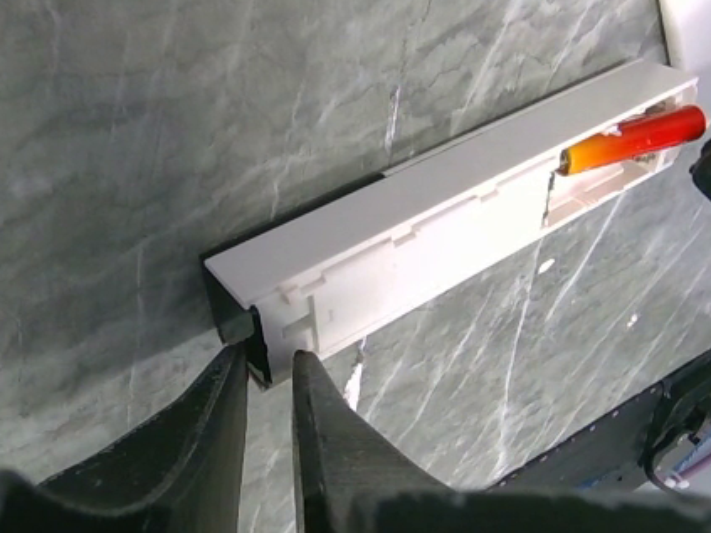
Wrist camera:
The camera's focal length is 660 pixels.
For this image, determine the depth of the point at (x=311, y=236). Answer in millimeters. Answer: approximately 146 mm
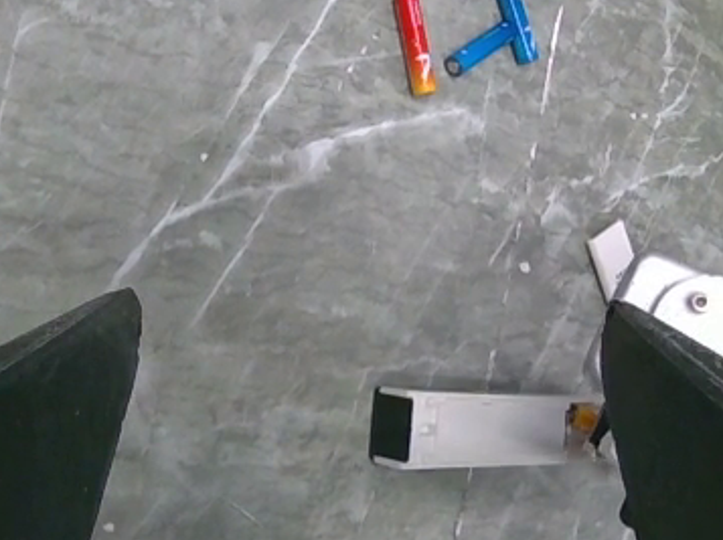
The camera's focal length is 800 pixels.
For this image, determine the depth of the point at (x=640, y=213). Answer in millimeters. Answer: approximately 424 mm
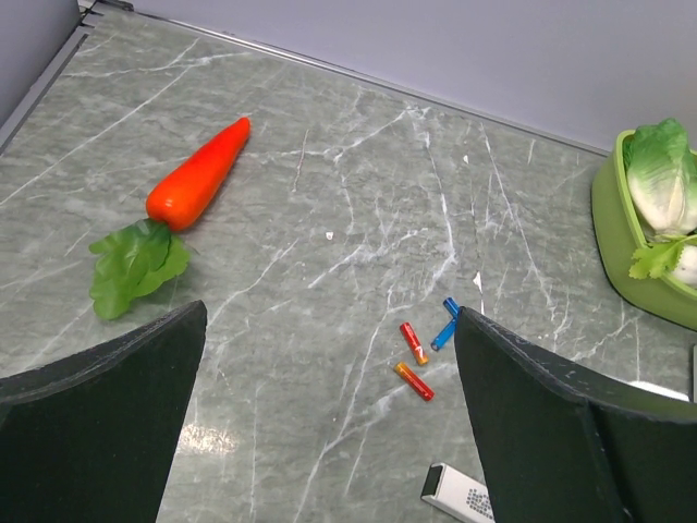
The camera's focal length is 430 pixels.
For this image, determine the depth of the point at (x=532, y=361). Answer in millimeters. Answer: approximately 94 mm
